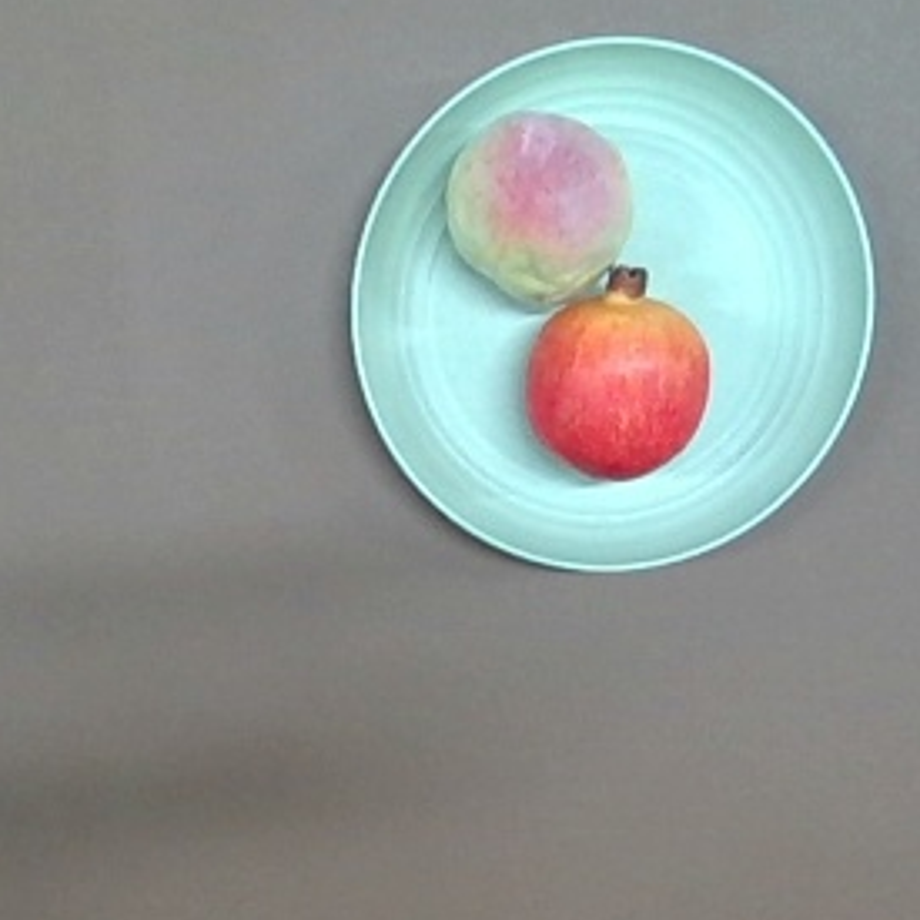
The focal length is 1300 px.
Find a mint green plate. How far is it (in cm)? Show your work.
Location: (747, 239)
Edge pixels: (612, 38), (612, 570)
Apparent size = 570 - 38 = 532 px
True size ≈ 22.7 cm
Distance = focal length · true size / apparent size = 1300 · 22.7 / 532 = 55.5 cm
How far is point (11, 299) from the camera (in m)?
0.579
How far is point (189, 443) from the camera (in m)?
0.592
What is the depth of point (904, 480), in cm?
59.3
